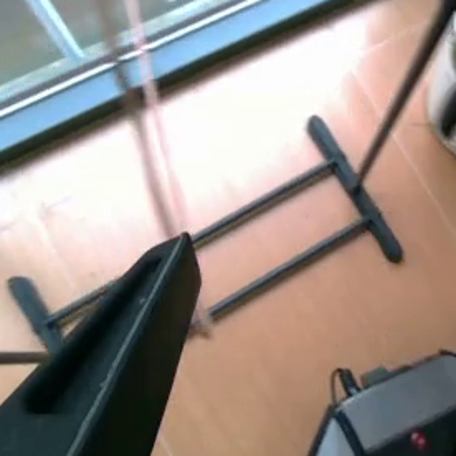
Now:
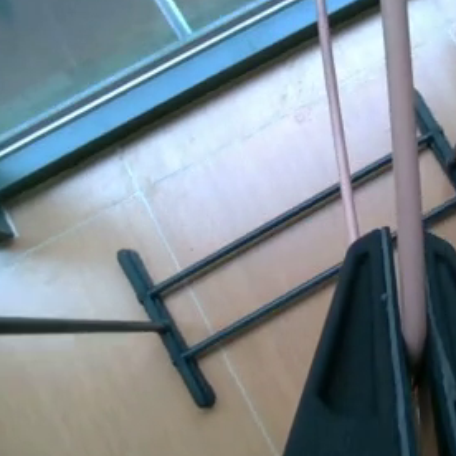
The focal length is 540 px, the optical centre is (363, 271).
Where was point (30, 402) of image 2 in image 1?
out of view
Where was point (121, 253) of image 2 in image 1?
[12, 281]
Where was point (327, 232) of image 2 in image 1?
[238, 255]
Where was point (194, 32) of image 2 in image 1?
[86, 53]
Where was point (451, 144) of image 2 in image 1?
[354, 169]
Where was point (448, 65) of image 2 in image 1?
[348, 94]
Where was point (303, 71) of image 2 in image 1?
[208, 97]
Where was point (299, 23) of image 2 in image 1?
[202, 51]
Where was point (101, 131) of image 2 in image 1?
out of view
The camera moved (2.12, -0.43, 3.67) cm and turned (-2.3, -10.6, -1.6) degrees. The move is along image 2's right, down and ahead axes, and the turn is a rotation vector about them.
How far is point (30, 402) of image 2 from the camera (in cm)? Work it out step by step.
In image 1: out of view, so can't triangulate
Depth ≈ 118.2 cm
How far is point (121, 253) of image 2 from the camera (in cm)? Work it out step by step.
In image 1: (12, 281)
Lens distortion: too large to triangulate
Depth ≈ 118.0 cm
